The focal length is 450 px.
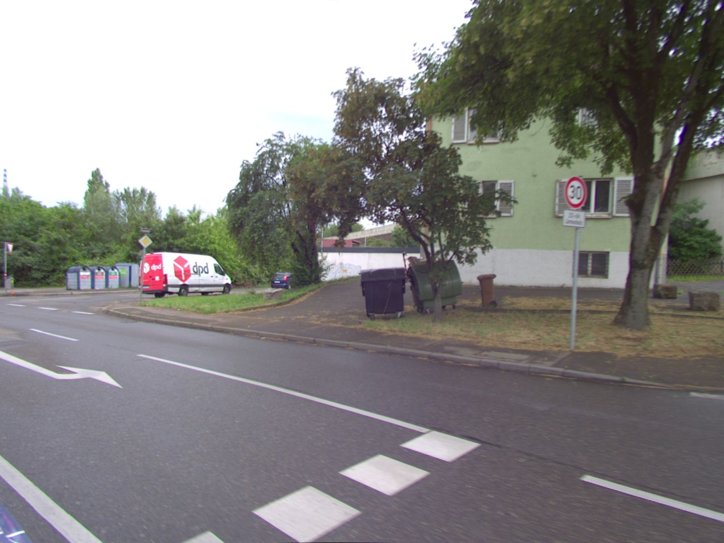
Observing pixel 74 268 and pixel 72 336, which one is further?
pixel 74 268

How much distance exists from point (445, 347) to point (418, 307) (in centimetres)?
412

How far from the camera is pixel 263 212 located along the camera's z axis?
18.8 meters

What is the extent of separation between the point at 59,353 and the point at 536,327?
10249 millimetres

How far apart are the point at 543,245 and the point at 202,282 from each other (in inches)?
777

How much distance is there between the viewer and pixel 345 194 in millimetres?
10310

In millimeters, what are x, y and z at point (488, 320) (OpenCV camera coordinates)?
(3234, 1222, 11793)

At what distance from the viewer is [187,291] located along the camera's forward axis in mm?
26467

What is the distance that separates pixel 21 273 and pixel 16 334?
32.2 metres

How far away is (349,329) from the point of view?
11922mm

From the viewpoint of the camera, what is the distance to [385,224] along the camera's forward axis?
14.5m

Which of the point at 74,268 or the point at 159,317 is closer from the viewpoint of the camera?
the point at 159,317

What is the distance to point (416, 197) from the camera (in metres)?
11.1

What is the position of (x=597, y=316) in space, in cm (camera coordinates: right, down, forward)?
(555, 103, 1103)

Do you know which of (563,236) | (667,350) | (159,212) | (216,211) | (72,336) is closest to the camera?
(667,350)

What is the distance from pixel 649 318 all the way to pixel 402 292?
5.64 m

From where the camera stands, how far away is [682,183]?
943 centimetres

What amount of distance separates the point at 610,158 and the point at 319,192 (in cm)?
1219

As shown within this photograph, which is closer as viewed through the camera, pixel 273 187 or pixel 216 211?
pixel 273 187

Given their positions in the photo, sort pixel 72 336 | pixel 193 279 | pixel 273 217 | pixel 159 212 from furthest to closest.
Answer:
pixel 159 212
pixel 193 279
pixel 273 217
pixel 72 336

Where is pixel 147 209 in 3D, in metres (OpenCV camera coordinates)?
(-22.19, -6.19, 45.37)

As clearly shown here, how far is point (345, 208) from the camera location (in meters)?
11.7

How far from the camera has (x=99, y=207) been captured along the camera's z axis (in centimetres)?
4489
